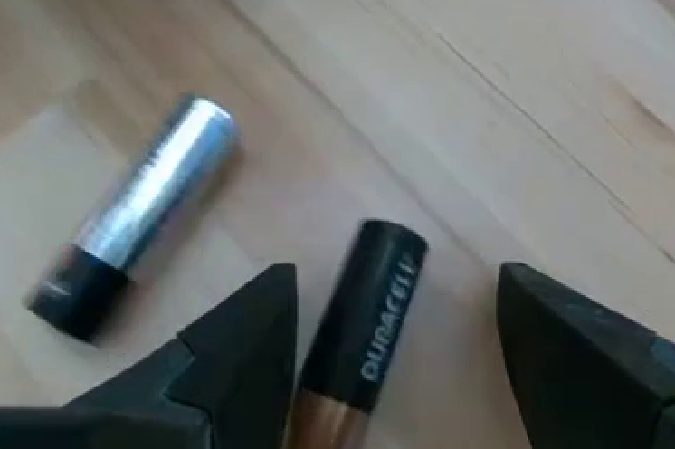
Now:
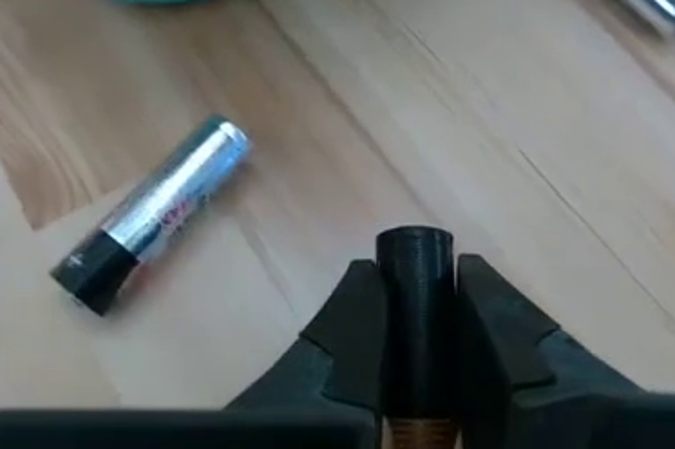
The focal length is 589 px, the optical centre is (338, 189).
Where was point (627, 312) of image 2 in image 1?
[573, 204]
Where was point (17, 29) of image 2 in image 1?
out of view
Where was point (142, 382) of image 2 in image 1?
[47, 344]
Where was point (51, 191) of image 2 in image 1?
out of view
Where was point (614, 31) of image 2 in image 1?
out of view
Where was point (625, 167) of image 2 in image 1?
[563, 47]
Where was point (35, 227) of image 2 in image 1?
out of view
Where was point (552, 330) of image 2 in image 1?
on the gripper
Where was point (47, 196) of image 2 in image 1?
out of view
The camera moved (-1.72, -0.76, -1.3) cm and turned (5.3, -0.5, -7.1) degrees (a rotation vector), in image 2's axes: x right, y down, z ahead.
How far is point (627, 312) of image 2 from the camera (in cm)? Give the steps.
In image 1: (573, 204)
Lens distortion: small
Corrected for the turn = (573, 204) rotated by (-5.3, 0.5, 7.1) degrees = (574, 289)
Disparity in x = 574 - 627 = -53 px
Pixels from centre = 574 - 338 = 236 px
Depth = (focal length · move right - pixels from centre · move ahead) / disparity = (589 · (-1.72) - 236 · (-1.3)) / (-53) = (-1013.08 - (-306.8)) / (-53) = -706.28 / (-53) = 13.3 cm
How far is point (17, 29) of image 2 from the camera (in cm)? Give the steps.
In image 1: out of view, so can't triangulate
Estimated depth ≈ 15.6 cm
